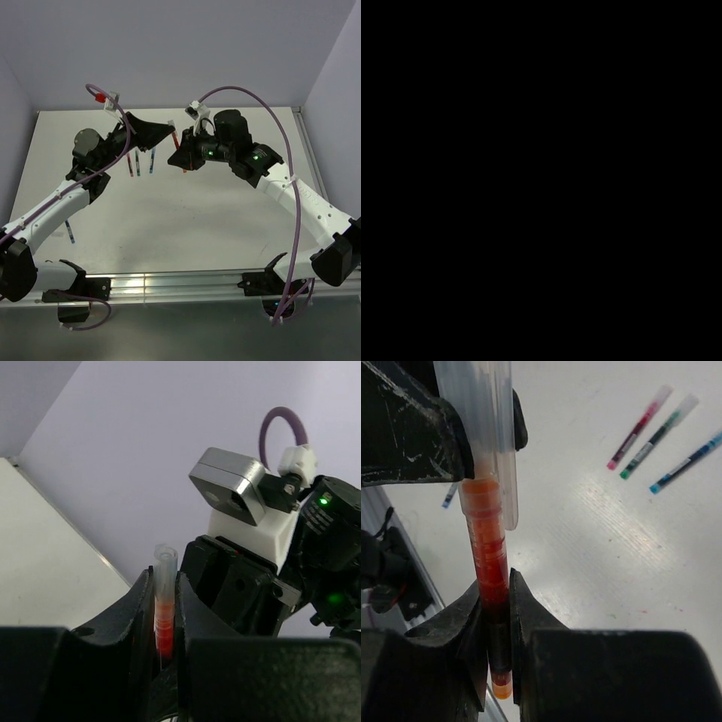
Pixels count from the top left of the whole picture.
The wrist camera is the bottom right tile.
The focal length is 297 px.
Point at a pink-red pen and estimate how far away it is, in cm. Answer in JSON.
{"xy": [638, 429], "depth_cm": 42.7}
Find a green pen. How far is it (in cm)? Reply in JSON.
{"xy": [657, 436], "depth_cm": 41.2}
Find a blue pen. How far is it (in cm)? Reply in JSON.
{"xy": [698, 454], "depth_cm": 38.0}
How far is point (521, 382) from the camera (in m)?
0.558
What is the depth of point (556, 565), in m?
0.444
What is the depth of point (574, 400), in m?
0.495
